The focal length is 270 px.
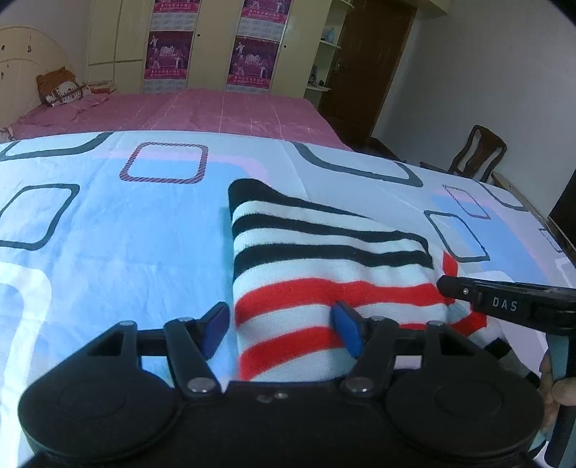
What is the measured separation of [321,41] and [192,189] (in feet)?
8.528

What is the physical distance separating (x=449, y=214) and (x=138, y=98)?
71.35 inches

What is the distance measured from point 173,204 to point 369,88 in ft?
10.776

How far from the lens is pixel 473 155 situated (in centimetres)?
180.2

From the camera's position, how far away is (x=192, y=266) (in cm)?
20.5

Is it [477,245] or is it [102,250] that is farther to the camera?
[477,245]

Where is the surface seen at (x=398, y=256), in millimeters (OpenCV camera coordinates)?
(103, 10, 220)

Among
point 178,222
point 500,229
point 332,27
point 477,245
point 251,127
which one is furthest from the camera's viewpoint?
point 332,27

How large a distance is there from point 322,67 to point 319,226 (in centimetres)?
291.4

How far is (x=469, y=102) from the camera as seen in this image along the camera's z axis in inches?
69.66

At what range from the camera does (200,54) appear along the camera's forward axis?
178.2 cm

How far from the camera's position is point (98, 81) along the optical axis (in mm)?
1614

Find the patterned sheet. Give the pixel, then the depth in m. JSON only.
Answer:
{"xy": [108, 234], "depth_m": 0.207}

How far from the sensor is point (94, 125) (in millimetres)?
1014

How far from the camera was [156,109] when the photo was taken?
1214mm

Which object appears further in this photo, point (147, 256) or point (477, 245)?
point (477, 245)

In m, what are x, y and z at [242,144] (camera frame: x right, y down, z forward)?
(-0.061, -0.158, 0.399)

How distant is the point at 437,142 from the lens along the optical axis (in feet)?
7.370
